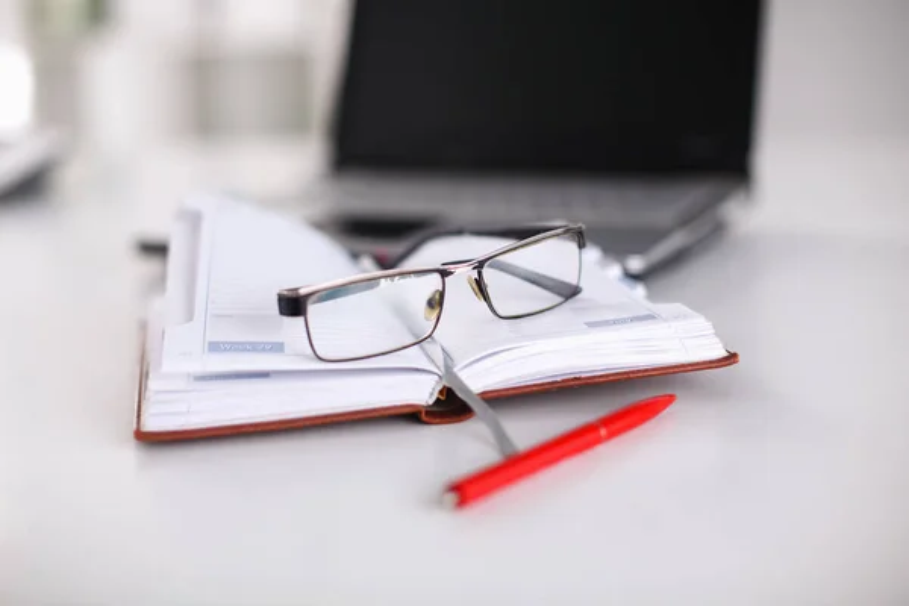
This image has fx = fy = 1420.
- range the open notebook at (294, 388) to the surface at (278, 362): 1.3cm
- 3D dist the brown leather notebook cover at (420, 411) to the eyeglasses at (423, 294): 8.1cm
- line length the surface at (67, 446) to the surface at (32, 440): 1.9cm
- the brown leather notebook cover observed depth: 63.3cm
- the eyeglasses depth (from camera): 69.5cm
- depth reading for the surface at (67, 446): 63.1cm
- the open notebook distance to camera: 61.7cm
